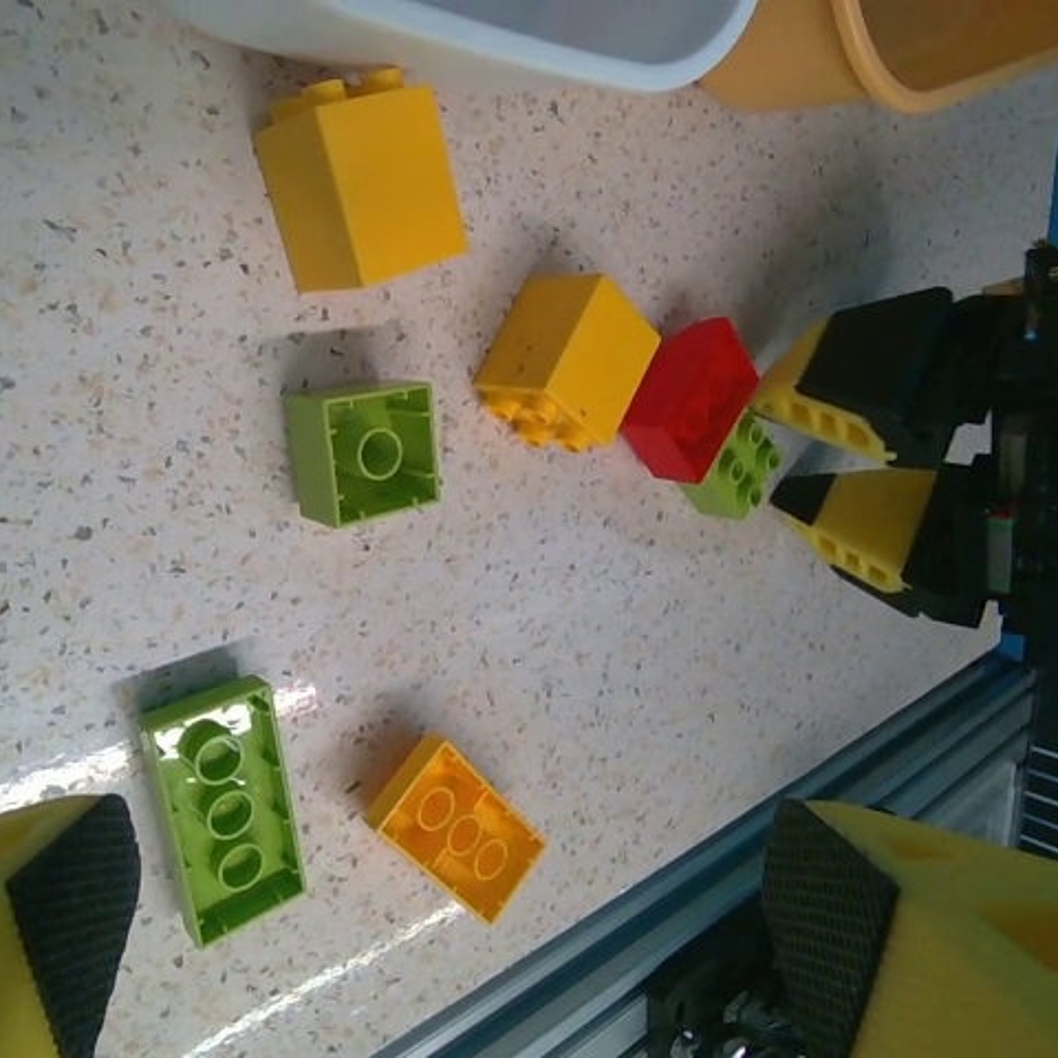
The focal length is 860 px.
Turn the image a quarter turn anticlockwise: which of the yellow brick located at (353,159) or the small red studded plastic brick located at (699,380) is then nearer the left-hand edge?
the yellow brick
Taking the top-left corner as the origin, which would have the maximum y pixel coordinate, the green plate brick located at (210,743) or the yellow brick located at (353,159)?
the green plate brick
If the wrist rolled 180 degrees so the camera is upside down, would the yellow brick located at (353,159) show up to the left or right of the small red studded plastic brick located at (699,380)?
right
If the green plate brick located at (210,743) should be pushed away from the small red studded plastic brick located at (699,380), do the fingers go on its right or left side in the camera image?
right
